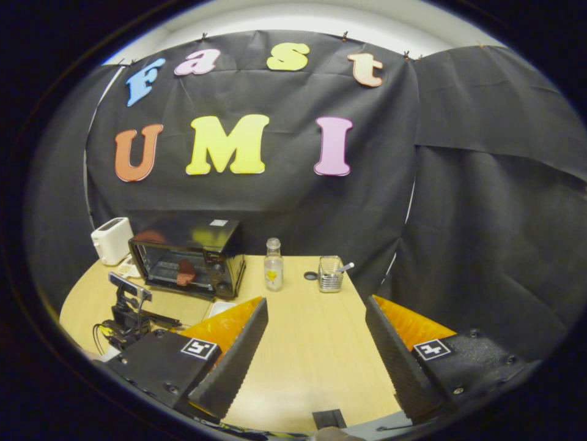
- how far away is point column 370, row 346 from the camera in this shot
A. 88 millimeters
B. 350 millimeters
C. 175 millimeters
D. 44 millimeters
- B.
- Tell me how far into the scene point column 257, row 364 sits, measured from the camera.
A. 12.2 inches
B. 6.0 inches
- A.
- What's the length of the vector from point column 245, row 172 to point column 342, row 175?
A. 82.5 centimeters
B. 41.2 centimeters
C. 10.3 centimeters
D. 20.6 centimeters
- B.
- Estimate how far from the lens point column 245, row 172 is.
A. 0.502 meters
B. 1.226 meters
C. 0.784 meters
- C.
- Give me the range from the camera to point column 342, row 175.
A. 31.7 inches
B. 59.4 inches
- A.
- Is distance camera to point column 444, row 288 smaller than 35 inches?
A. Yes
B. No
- A.
